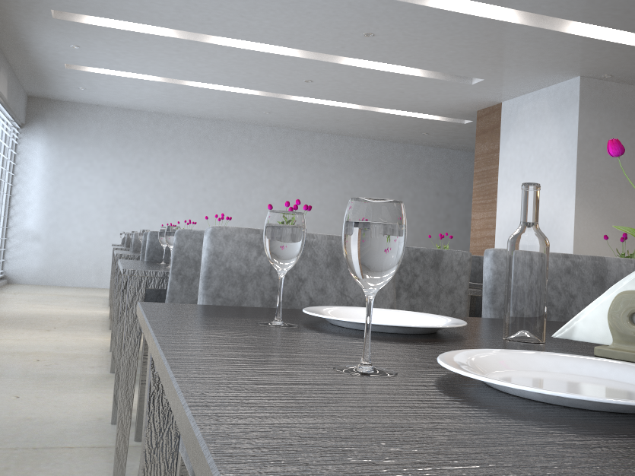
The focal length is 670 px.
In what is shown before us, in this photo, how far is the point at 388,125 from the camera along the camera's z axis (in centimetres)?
912

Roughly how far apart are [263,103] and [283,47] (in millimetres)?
2233

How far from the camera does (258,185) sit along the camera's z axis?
9.85 metres

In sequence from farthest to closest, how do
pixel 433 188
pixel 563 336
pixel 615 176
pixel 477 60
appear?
pixel 433 188, pixel 615 176, pixel 477 60, pixel 563 336

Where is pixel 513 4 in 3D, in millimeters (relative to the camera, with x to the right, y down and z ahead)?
(1343, -1600, 4513)

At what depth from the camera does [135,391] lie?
3.25 metres

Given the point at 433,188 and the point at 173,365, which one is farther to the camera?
the point at 433,188

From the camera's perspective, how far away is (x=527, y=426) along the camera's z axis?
0.41m

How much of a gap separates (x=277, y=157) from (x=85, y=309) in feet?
13.8

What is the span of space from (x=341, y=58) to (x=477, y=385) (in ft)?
19.8

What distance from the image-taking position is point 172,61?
6.61m

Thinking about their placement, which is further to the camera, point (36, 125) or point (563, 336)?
point (36, 125)

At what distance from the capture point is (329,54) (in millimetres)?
5996

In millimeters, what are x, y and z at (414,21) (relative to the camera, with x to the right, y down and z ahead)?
(731, -1636, 4993)

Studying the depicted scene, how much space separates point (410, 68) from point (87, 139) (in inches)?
191

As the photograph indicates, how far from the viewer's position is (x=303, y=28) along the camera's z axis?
5331 millimetres

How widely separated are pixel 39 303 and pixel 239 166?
12.5 feet

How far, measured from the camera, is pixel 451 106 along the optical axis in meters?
7.75

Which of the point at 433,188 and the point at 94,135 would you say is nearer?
the point at 94,135

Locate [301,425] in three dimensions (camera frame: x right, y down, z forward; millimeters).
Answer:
(-9, 101, 369)

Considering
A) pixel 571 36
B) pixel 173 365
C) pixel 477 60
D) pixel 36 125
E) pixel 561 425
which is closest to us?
pixel 561 425

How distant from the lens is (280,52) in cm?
610

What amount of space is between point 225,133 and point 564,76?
16.6 ft
